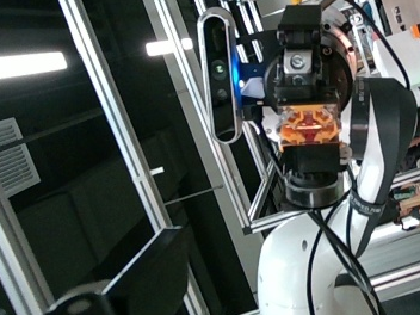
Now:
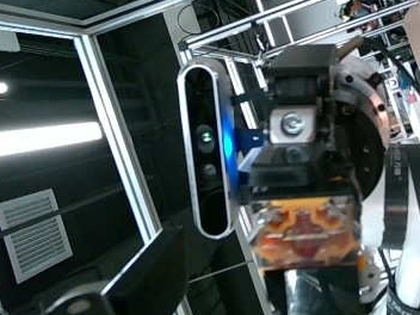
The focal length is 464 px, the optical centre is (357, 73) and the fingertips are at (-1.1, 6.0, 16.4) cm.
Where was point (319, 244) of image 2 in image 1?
[316, 131]
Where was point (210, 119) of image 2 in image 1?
[222, 56]
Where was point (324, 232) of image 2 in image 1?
[320, 125]
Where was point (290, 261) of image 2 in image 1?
[299, 141]
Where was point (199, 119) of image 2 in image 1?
[213, 56]
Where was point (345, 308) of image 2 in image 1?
[331, 167]
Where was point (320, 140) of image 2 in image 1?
[314, 72]
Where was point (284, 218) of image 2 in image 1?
[297, 116]
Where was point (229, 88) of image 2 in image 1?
[234, 32]
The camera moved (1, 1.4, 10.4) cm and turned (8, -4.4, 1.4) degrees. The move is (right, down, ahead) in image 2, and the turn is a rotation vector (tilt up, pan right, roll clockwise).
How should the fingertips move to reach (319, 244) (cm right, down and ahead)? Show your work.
Same point in image 1: (316, 131)
Lens distortion: small
Without the rotation = (316, 131) rotated by (-8, 4.4, -1.4) degrees = (353, 199)
Shift in y = 199 − 244 = -45 px
Pixels from centre = 199 − 73 = 126 px
Depth = (focal length × move down − pixels from centre × move ahead) / shift = (464 × 1.4 − 126 × 10.4) / (-45) = (649.6 − 1310.4) / (-45) = -660.8 / (-45) = 14.7 cm
Right of the camera = (x − centre x) × depth / focal length = (319 − 357) × 14.7 / 464 = -1.2 cm
Down from the camera = (y − centre y) × depth / focal length = (244 − 73) × 14.7 / 464 = 5.4 cm
Offset = (right, down, depth) − fingertips = (-1.2, 5.4, 14.7) − (-1.1, 6.0, 16.4) = (-0.1, -0.6, -1.7) cm
If I closed now, would that point be between the fingertips? yes
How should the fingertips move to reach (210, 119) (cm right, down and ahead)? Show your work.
Same point in image 1: (222, 56)
Lens distortion: small
Without the rotation = (222, 56) rotated by (-8, 4.4, -1.4) degrees = (260, 124)
Shift in x = 260 − 210 = 50 px
Pixels from centre = 260 − 357 = -97 px
Depth = (focal length × move right − pixels from centre × move ahead) / shift = (464 × 1 − (-97) × 10.4) / 50 = (464 − (-1008.8)) / 50 = 1472.8 / 50 = 29.5 cm
Right of the camera = (x − centre x) × depth / focal length = (210 − 357) × 29.5 / 464 = -9.3 cm
Down from the camera = (y − centre y) × depth / focal length = (119 − 73) × 29.5 / 464 = 2.9 cm
Offset = (right, down, depth) − fingertips = (-9.3, 2.9, 29.5) − (-1.1, 6.0, 16.4) = (-8.2, -3.1, 13.1) cm
If I closed now, would that point be between the fingertips? no
